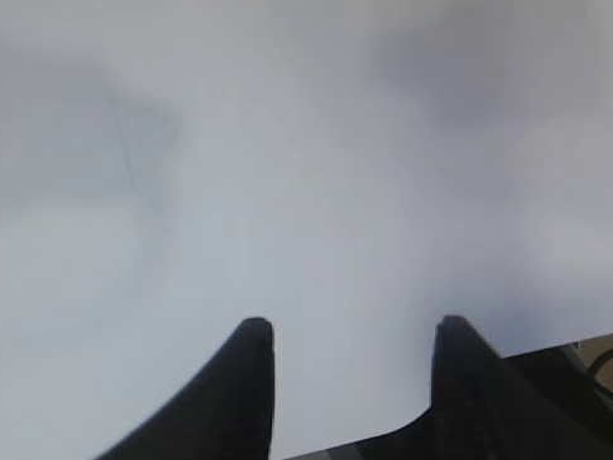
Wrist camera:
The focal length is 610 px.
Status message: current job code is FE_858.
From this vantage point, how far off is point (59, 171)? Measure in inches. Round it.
The camera is 10 in from point (59, 171).

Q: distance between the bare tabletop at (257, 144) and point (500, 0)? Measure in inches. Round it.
Best guess: 5 in.

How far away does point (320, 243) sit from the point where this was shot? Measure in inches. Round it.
About 11 in.

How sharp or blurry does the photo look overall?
Soft and slightly blurry

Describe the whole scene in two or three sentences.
A plain, pale surface fills most of the view, with soft shadows on it and no objects resting on it. Two dark gripper fingers reach in from the bottom edge. Past the surface's edge at the lower right, there is a dark area with what looks like a black cable.

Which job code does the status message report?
The status message reports job code FE_858.

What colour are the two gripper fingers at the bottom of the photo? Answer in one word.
Black

